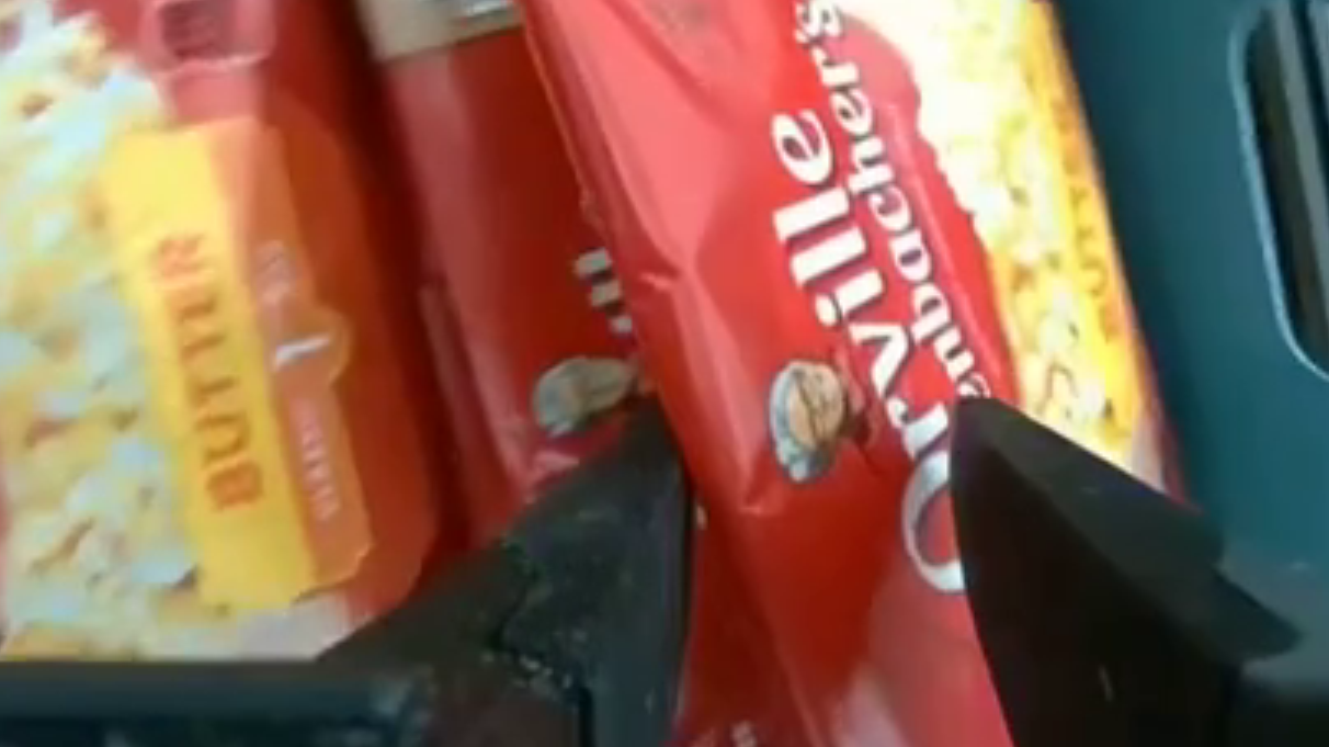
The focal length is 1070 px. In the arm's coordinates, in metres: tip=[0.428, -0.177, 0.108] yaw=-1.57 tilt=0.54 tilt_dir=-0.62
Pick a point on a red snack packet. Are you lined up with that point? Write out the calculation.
Red snack packet: pixel (537, 324)
Where the gripper would land: (815, 441)
Gap right in the image ≈ -0.022 m
Gap up in the image ≈ 0.012 m
Image right, in the arm's axes = (cos(yaw), sin(yaw)) = (cos(-1.57), sin(-1.57)) = (0.001, -1.000)
Image up, in the arm's axes = (-sin(yaw), cos(yaw)) = (1.000, 0.001)
Move = gap right × image right + gap up × image up = -0.022 × (0.001, -1.000) + 0.012 × (1.000, 0.001) = (0.012, 0.022) m
Goal = tip + move = (0.428, -0.177) + (0.012, 0.022) = (0.440, -0.155) m
Distance to move = √(0.012² + 0.022²) = 0.025 m
Lined up (within 0.02 m)? 0.025 ≥ 0.02, so no
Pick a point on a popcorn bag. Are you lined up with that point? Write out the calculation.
Popcorn bag: pixel (41, 429)
Where the gripper would land: (815, 441)
Gap right in the image ≈ -0.079 m
Gap up in the image ≈ -0.001 m
Image right, in the arm's axes = (cos(yaw), sin(yaw)) = (cos(-1.57), sin(-1.57)) = (0.001, -1.000)
Image up, in the arm's axes = (-sin(yaw), cos(yaw)) = (1.000, 0.001)
Move = gap right × image right + gap up × image up = -0.079 × (0.001, -1.000) + (-0.001) × (1.000, 0.001) = (-0.001, 0.079) m
Goal = tip + move = (0.428, -0.177) + (-0.001, 0.079) = (0.427, -0.098) m
Distance to move = √((-0.001)² + 0.079²) = 0.079 m
Lined up (within 0.02 m)? 0.079 ≥ 0.02, so no
